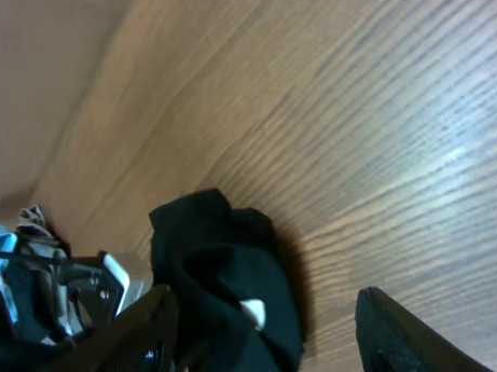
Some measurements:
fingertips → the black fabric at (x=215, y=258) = 0.256 m.
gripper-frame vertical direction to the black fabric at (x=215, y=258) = Down.
